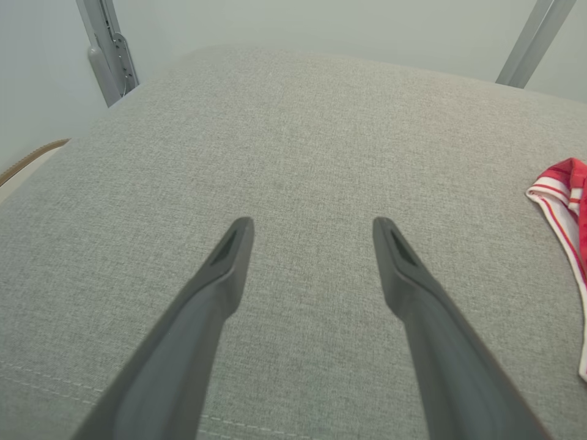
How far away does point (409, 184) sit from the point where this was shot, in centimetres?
23.6 centimetres.
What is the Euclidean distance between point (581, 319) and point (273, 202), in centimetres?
21.5 centimetres.
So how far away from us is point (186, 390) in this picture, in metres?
0.063 metres.
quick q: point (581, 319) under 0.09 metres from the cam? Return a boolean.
False
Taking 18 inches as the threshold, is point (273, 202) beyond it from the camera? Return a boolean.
False
